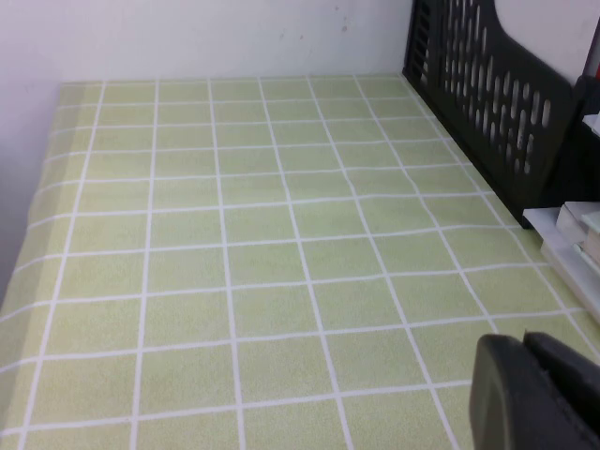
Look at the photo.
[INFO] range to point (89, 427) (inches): 10.7
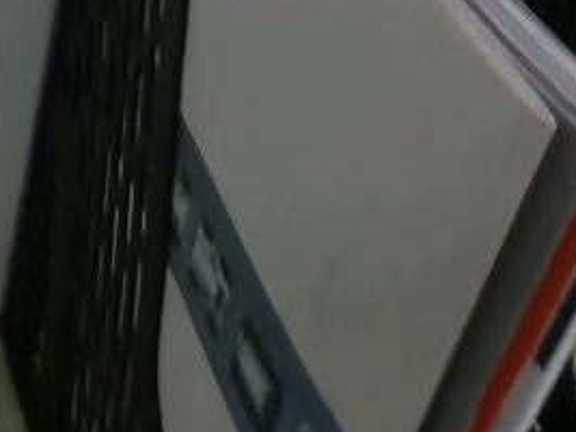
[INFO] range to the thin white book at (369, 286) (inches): 11.2
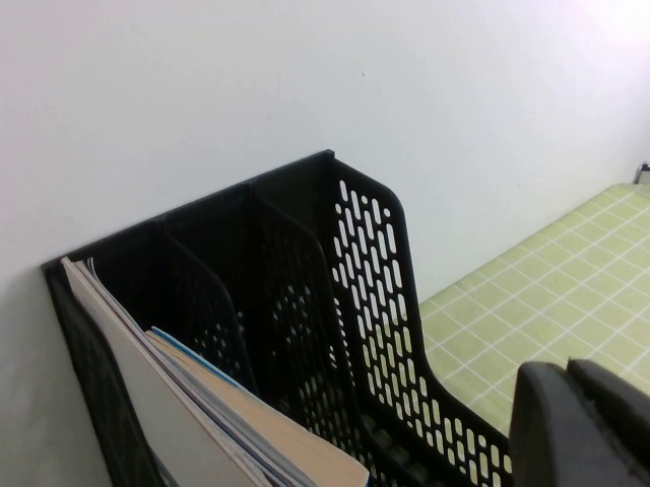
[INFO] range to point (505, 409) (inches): 25.7
